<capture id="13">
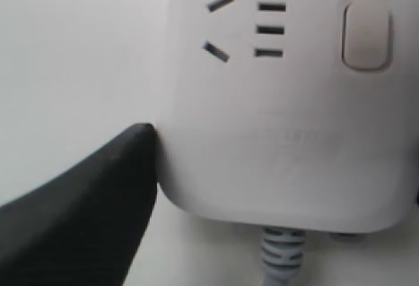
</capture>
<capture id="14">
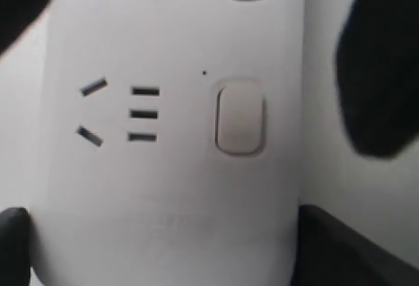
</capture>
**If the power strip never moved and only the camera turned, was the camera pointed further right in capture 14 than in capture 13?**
yes

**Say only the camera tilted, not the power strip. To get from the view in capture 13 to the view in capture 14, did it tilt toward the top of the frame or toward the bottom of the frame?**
toward the top of the frame

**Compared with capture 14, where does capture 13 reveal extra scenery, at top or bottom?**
bottom

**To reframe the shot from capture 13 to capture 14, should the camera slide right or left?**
right

